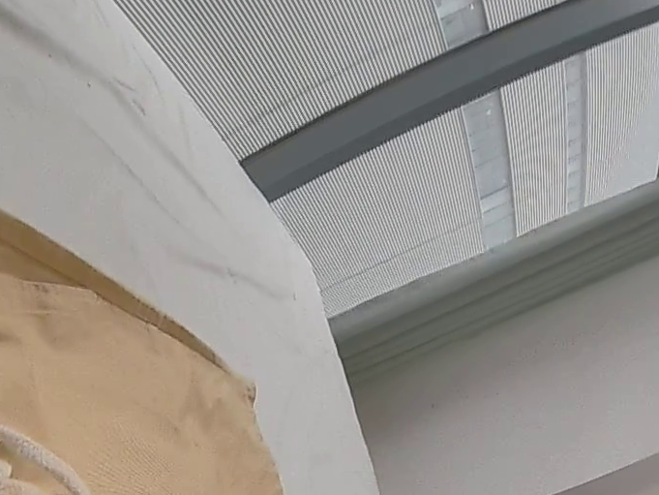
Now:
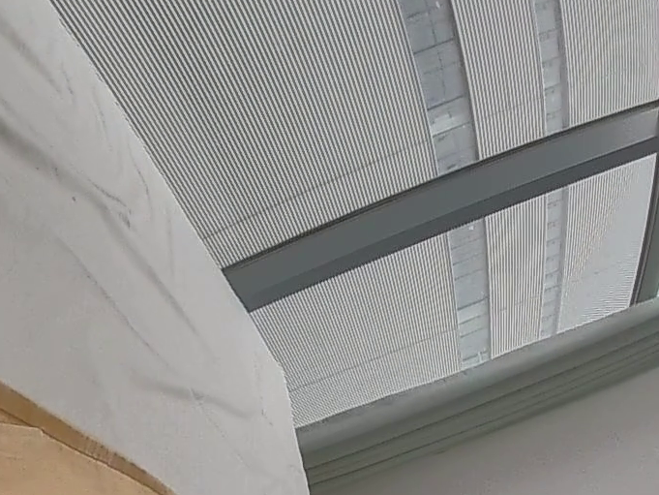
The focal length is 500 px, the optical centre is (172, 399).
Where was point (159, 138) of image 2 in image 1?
[158, 34]
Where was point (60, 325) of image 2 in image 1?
[93, 200]
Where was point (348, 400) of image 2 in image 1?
[375, 289]
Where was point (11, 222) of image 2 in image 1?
[33, 104]
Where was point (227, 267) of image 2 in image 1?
[242, 159]
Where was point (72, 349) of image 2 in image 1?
[107, 222]
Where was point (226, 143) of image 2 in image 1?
[228, 33]
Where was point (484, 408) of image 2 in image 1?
[513, 288]
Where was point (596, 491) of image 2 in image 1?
[630, 369]
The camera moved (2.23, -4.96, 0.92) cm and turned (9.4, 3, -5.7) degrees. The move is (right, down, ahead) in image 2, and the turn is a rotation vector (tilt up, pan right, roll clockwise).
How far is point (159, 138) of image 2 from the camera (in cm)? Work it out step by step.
In image 1: (158, 34)
Lens distortion: too large to triangulate
Estimated depth ≈ 119.6 cm
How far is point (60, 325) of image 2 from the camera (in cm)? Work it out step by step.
In image 1: (93, 200)
Lens distortion: too large to triangulate
Estimated depth ≈ 45.1 cm
